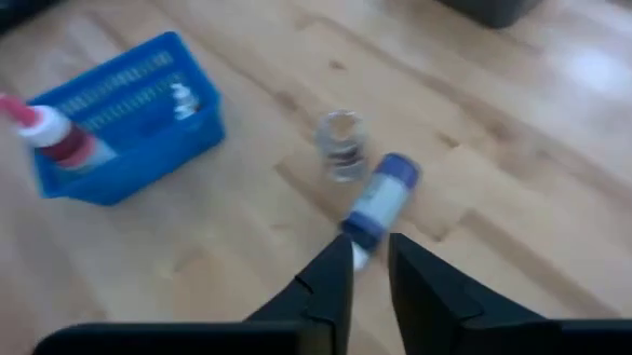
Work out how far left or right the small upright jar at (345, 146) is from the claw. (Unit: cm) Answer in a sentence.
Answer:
The TCP must translate sideways to align with the small upright jar at (345, 146), by 1.2 cm to the left.
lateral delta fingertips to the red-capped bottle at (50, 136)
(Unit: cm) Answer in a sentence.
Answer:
The sideways correction needed to align the end effector with the red-capped bottle at (50, 136) is 22.2 cm to the left.
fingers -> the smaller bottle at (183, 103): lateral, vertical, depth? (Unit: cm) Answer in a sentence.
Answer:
Getting the fingertips onto the smaller bottle at (183, 103) requires moving 15.8 cm to the left, 2.3 cm up and 22.6 cm forward.
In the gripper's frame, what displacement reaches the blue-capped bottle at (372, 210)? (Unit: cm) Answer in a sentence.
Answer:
In the end effector's own frame, reaching the blue-capped bottle at (372, 210) takes a move of 0.8 cm to the right, 4.7 cm down and 14.3 cm forward.
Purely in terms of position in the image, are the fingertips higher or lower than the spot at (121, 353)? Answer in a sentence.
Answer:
The fingertips are higher in the image.
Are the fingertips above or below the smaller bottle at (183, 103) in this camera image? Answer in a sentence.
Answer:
The fingertips appear below the smaller bottle at (183, 103) in the camera image.
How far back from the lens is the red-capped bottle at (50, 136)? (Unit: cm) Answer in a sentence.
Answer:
Measured from the camera, the red-capped bottle at (50, 136) is 24.6 cm away.
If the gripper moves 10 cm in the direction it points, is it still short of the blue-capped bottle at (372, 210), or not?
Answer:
yes
